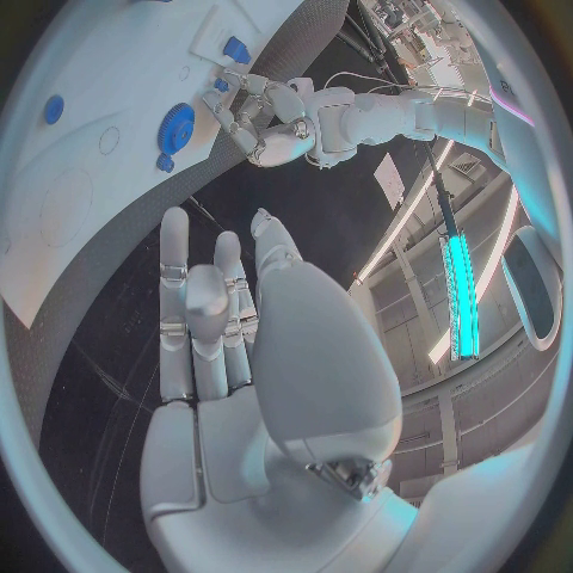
Relative to the spot at pixel <154, 246>, the spot at pixel <418, 238> is further back by 1753 millimeters.
The scene depth at the spot at pixel <339, 213> is 976 millimeters.
The image puts the spot at pixel <299, 186> at a depth of 891 millimeters.
Along the optical axis, the spot at pixel <362, 148> is offset behind the spot at pixel <209, 115> by 614 millimeters.
The vector from the spot at pixel <154, 246> to the spot at pixel <209, 115> has a length of 671 millimeters.
From where the picture was taken, the spot at pixel <229, 152> is about 409 millimeters away.
